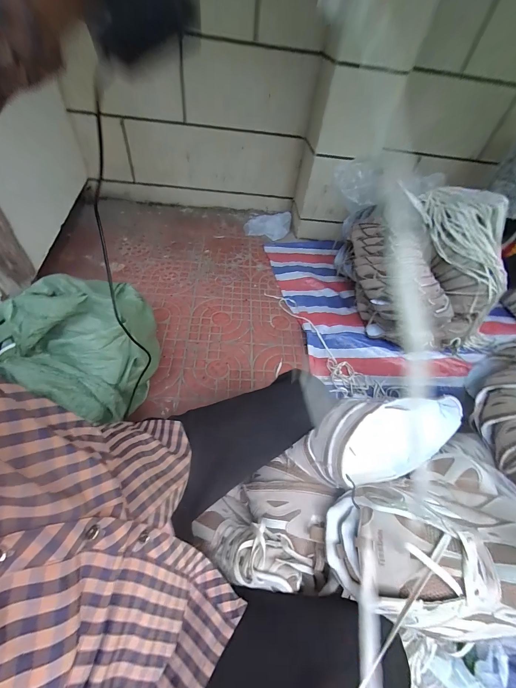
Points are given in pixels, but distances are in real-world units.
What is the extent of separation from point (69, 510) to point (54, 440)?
53mm

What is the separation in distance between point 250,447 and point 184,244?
4.097 ft

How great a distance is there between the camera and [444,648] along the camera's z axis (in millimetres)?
551

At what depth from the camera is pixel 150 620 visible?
0.27 m

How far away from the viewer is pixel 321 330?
1.14m

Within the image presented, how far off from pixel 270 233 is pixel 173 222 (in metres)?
0.53

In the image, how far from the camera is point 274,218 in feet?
5.27

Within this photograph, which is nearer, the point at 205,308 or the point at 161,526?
the point at 161,526

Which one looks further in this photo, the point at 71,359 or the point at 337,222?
the point at 337,222

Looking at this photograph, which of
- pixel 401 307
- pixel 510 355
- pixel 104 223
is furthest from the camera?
pixel 104 223

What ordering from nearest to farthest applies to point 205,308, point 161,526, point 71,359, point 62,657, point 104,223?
point 62,657
point 161,526
point 71,359
point 205,308
point 104,223

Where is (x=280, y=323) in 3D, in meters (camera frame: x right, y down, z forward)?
(0.096, -0.087, 1.175)

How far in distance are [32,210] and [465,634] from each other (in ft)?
7.51

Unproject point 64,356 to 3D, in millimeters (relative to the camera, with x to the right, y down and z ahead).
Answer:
(-488, 30, 702)

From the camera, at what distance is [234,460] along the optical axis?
0.49 metres

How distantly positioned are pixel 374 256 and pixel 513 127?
2.946 ft

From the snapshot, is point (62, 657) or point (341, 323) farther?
point (341, 323)

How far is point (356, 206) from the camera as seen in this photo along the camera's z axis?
1133 mm

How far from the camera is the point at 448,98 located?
3.356 feet

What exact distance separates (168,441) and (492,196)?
126.3 cm

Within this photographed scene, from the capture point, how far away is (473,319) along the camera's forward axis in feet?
3.35

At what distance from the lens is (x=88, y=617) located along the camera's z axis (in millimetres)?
217

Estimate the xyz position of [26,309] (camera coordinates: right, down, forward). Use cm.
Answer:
(-53.3, -8.0, 63.9)
